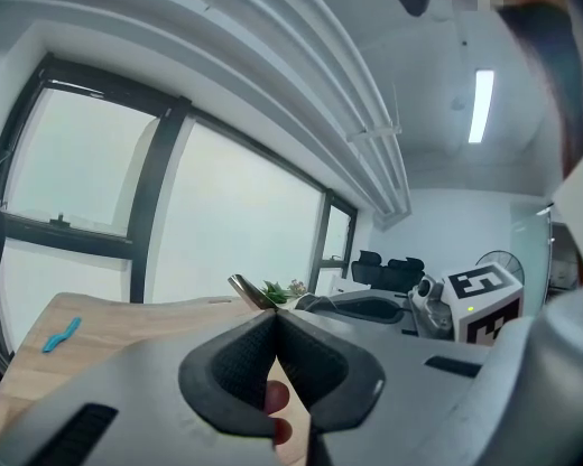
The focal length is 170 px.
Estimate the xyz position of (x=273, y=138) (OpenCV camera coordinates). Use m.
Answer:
(-0.118, -0.668, 1.089)

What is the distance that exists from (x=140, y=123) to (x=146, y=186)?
36.8 centimetres

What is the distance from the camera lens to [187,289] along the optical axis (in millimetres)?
954

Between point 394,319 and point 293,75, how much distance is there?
1.15 metres

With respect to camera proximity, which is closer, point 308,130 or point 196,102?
point 196,102

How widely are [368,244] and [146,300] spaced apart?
8.624ft

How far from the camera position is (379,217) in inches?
116.99

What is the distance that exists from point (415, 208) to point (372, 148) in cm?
227.2

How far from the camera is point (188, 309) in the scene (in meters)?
0.57

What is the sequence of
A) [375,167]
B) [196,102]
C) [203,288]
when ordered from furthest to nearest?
[375,167] > [203,288] > [196,102]

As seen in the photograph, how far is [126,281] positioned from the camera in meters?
0.63

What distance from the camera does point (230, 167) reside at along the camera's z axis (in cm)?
108.0

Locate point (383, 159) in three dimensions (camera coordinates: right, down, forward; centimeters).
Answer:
(93.8, -72.3, 153.4)

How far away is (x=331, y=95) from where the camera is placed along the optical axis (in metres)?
0.84

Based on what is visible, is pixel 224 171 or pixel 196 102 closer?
pixel 196 102

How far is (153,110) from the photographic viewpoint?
1.987ft

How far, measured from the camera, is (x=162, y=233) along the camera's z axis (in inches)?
31.79

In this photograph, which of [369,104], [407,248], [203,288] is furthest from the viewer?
[407,248]

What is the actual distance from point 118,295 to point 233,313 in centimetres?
68.8

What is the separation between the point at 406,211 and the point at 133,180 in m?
3.65

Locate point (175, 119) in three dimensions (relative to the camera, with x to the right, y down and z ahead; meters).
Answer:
(-0.620, -0.633, 0.688)

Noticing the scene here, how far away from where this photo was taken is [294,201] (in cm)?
160.8

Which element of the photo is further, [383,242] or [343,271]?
[383,242]
